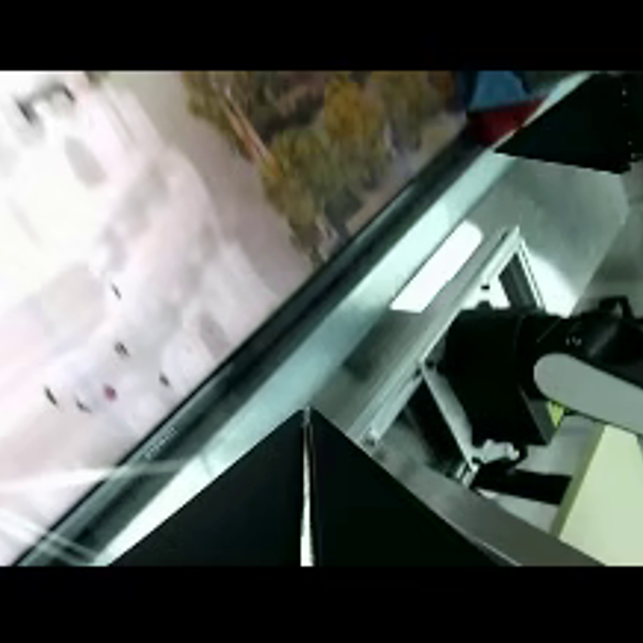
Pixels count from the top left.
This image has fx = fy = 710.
Query: Let me know the depth of point 190,163. [cm]
Result: around 48.4 centimetres
Query: So how far away from us is point 561,175 in this picture? [cm]
Result: around 91.2 centimetres
Query: which one closer to camera, point 75,317 or point 266,157?
Result: point 75,317
Query: Where along the depth axis is point 225,443, counting from the camera? [cm]
Result: around 50.5 centimetres
Query: Range to point 373,334? [cm]
Result: around 62.9 centimetres
Query: Depth estimate for point 408,249, please. [cm]
Result: around 66.8 centimetres
Query: How far apart are point 408,249 and point 225,443 in real space, point to point? [cm]
Result: around 27.0 centimetres
Query: Kindly provide the distance between point 561,175 and point 266,157. [cm]
Result: around 51.5 centimetres
